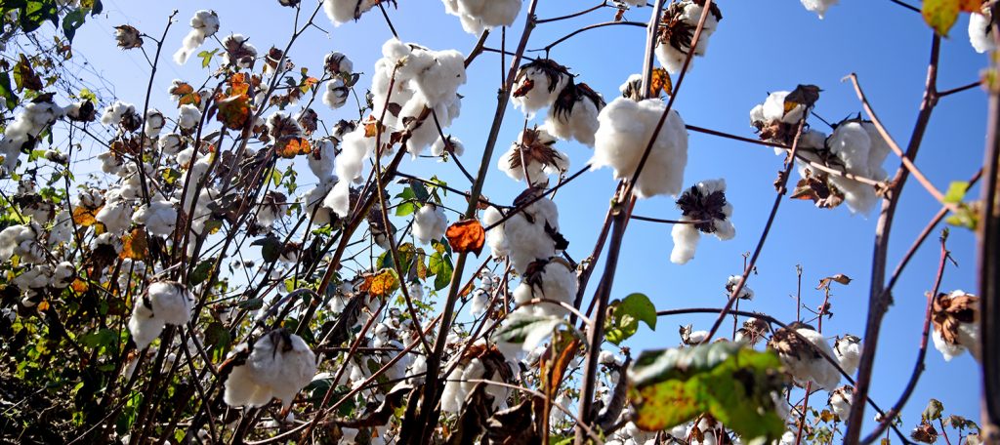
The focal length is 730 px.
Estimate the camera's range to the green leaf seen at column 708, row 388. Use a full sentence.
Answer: The depth of the green leaf seen at column 708, row 388 is 396 millimetres.
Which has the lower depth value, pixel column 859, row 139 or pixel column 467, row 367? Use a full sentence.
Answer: Looking at pixel column 859, row 139 and pixel column 467, row 367, the camera sits closer to pixel column 859, row 139.
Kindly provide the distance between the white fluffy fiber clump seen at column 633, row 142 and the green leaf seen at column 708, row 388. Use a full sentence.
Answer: Taking depth into account, the white fluffy fiber clump seen at column 633, row 142 and the green leaf seen at column 708, row 388 are 251 millimetres apart.
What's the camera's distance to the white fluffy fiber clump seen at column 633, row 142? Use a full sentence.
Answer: In this image, the depth of the white fluffy fiber clump seen at column 633, row 142 is roughly 594 millimetres.
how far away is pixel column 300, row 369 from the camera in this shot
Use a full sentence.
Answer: Pixel column 300, row 369 has a depth from the camera of 681 millimetres.
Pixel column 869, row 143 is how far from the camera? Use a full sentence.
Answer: The camera sees pixel column 869, row 143 at a depth of 680 millimetres.
